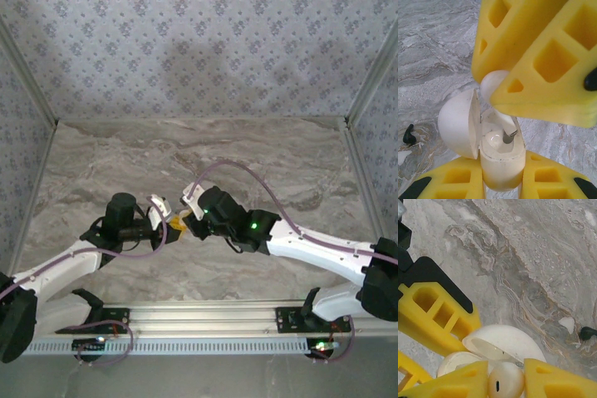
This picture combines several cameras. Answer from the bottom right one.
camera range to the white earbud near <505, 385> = 8 cm
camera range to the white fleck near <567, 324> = 29 cm
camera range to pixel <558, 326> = 29 cm
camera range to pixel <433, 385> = 7 cm
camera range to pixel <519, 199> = 37 cm
